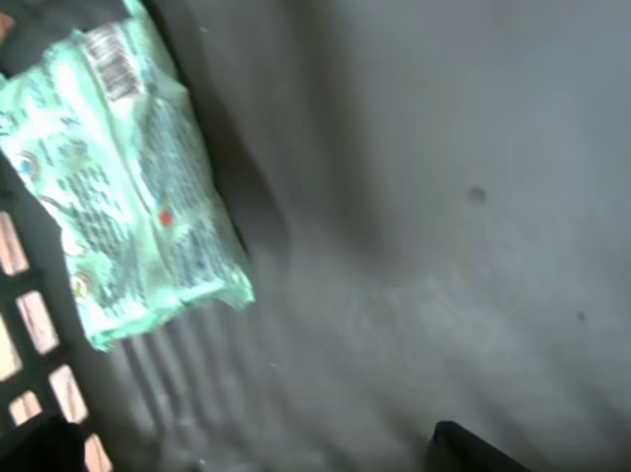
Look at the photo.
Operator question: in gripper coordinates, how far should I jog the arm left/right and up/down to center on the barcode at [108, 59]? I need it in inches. It's 1.9 inches to the left and 2.5 inches up.
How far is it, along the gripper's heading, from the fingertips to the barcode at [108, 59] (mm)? The barcode at [108, 59]: 117 millimetres.
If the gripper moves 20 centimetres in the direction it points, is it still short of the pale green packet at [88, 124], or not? nope
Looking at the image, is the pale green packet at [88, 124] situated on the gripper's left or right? For the pale green packet at [88, 124], it's left.
